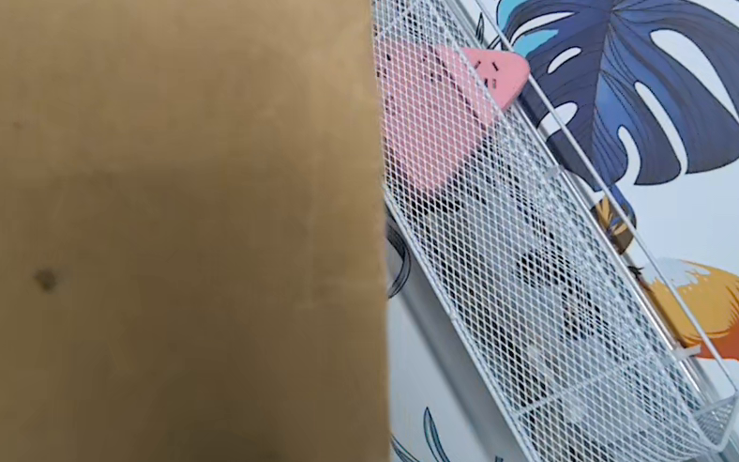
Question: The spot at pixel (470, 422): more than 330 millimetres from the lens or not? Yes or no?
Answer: Yes.

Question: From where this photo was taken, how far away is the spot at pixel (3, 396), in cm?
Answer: 8.0 centimetres.

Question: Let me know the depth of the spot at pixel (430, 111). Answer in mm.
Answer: 486 millimetres.

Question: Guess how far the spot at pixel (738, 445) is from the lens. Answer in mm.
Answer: 521 millimetres.

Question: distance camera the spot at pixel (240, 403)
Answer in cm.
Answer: 8.3 centimetres.

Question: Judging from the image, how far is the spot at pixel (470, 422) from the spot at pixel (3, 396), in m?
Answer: 0.585 metres.

